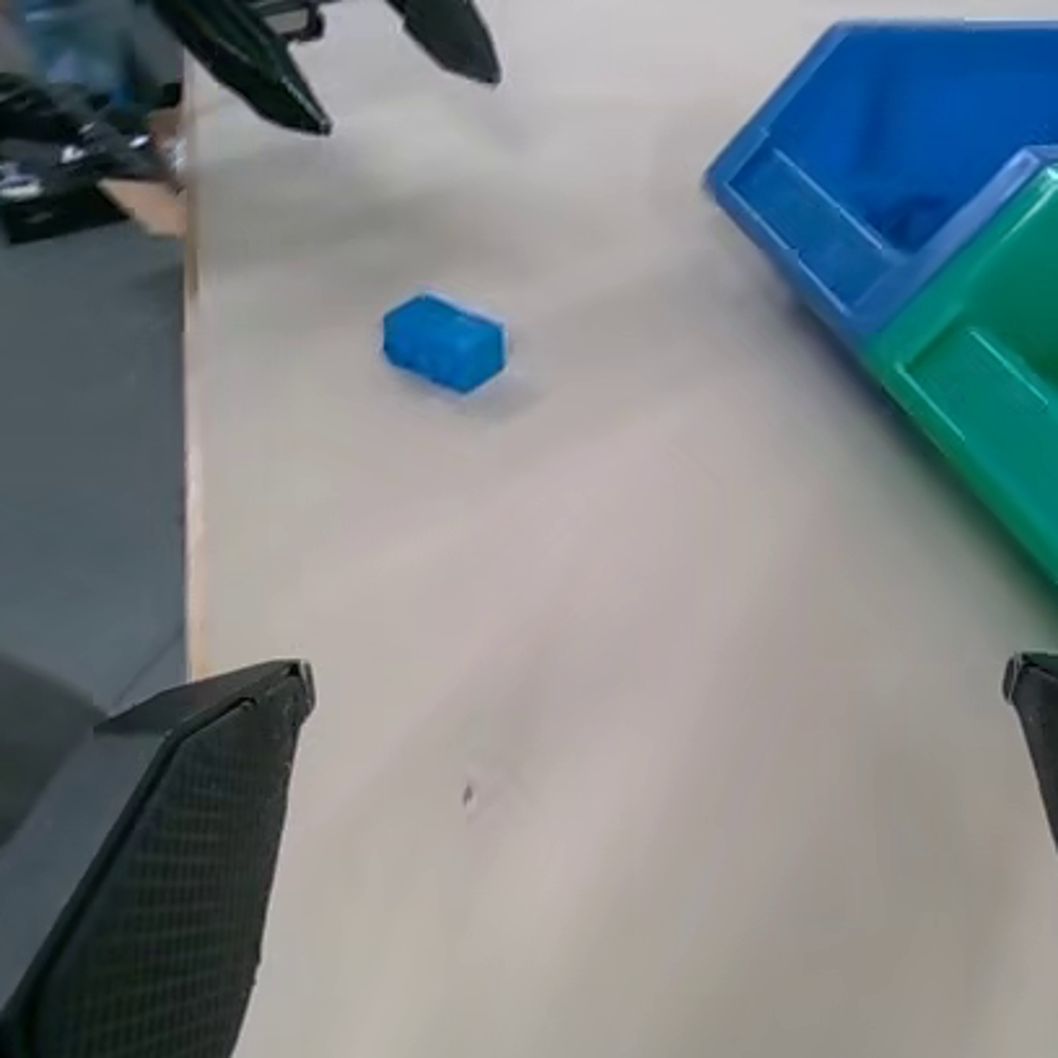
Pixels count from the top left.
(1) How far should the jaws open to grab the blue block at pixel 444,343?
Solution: 24 mm wide.
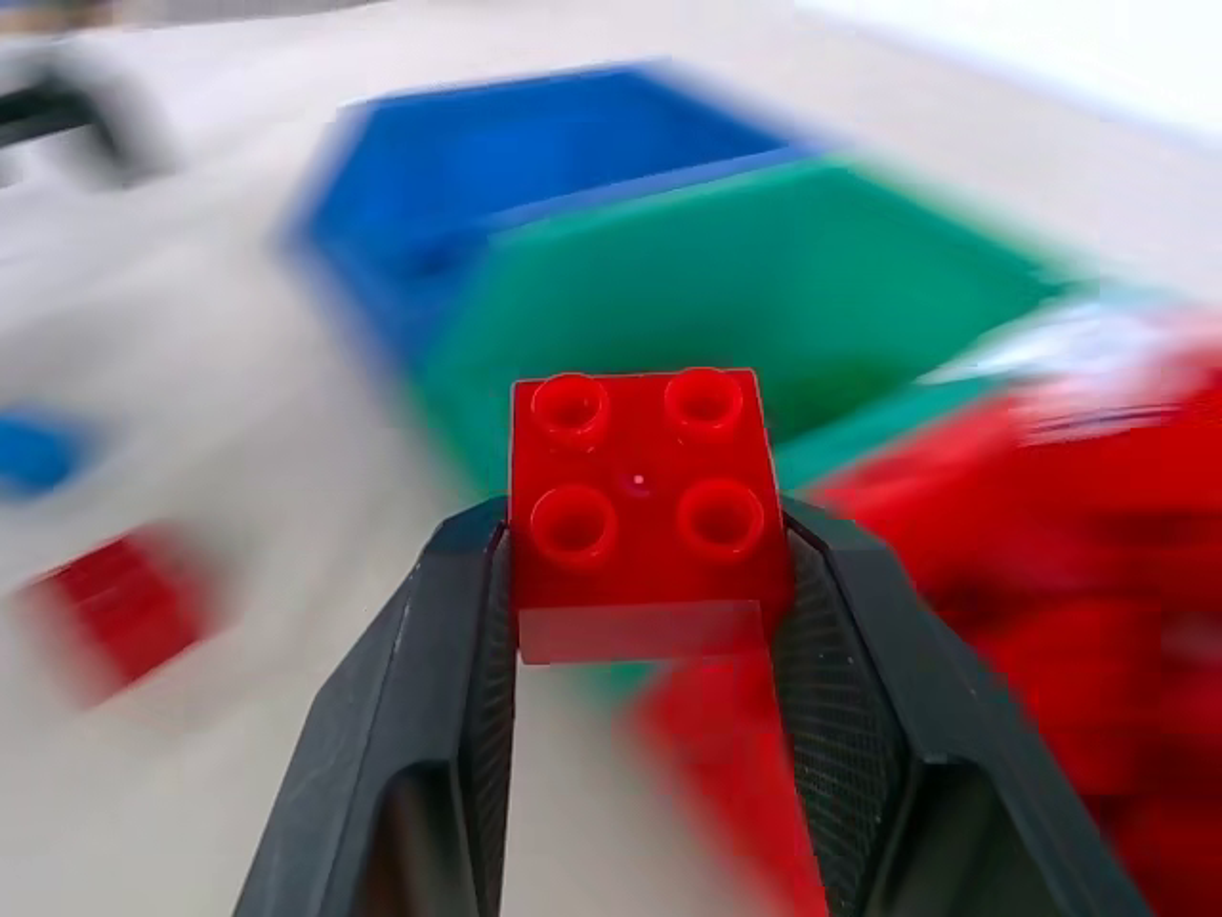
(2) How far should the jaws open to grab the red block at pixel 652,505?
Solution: 31 mm wide.
